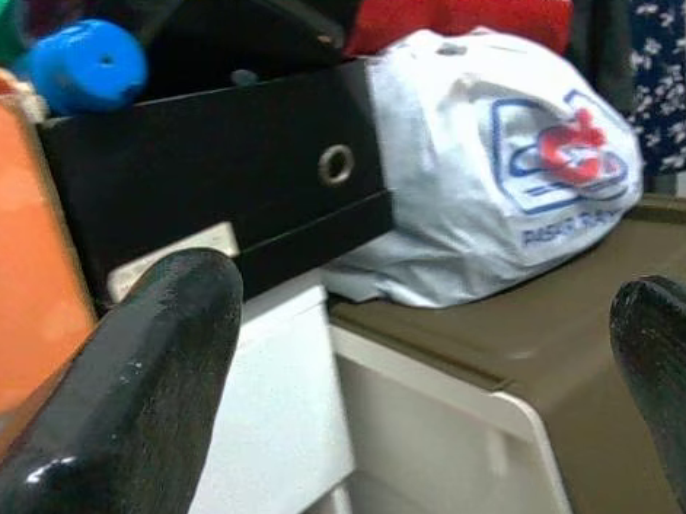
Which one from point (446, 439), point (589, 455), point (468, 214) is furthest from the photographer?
point (468, 214)

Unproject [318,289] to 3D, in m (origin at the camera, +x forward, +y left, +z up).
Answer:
(0.402, 0.016, -0.022)

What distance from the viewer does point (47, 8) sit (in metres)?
0.36

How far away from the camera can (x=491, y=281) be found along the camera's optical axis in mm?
445

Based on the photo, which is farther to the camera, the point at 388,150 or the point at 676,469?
the point at 388,150

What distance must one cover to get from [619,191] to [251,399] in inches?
13.14

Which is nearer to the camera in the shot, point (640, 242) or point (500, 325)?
point (500, 325)

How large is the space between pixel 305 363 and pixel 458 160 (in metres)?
0.18

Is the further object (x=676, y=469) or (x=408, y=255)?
(x=408, y=255)

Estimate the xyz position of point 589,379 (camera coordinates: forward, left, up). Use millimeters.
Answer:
(314, -134, -67)

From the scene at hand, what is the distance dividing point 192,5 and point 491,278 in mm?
274

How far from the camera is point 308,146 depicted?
1.163 feet

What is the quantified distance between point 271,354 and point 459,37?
1.103 feet

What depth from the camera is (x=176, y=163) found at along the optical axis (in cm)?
30.4

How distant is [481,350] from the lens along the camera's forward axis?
0.37m

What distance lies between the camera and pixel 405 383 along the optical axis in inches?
14.75

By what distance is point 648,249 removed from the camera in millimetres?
482

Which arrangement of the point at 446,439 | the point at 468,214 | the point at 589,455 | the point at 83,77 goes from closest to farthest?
the point at 83,77 < the point at 589,455 < the point at 446,439 < the point at 468,214

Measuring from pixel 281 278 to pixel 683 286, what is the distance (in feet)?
0.96

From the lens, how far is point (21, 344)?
0.933 ft

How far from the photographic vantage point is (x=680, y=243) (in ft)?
1.58

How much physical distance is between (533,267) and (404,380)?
0.506ft

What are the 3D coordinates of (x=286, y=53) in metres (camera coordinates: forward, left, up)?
(0.325, 0.030, 0.110)
